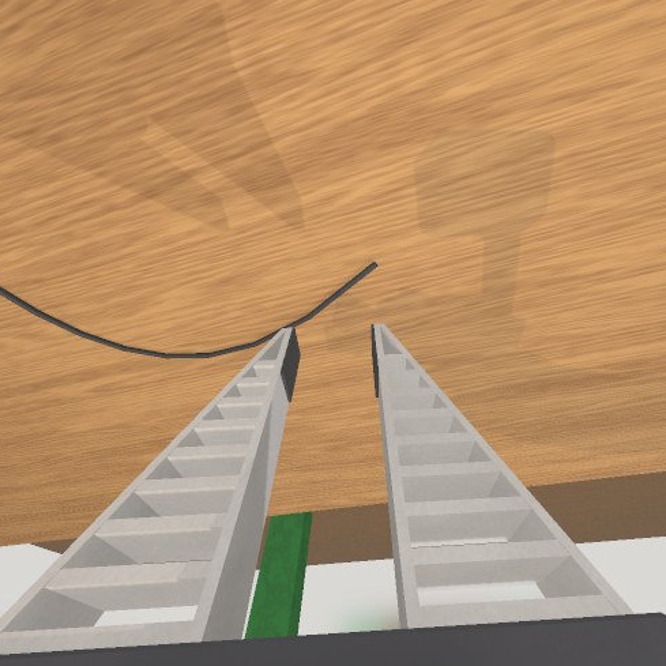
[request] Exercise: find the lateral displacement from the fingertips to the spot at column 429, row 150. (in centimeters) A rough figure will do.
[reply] Right: 4 centimetres.
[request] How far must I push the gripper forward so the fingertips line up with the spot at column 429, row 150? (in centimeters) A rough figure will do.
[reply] Around 5 centimetres.
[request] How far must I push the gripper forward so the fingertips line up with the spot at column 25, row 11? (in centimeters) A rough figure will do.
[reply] Around 5 centimetres.
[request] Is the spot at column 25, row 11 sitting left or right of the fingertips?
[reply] Left.
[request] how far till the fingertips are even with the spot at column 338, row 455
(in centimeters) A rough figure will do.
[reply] Around 6 centimetres.
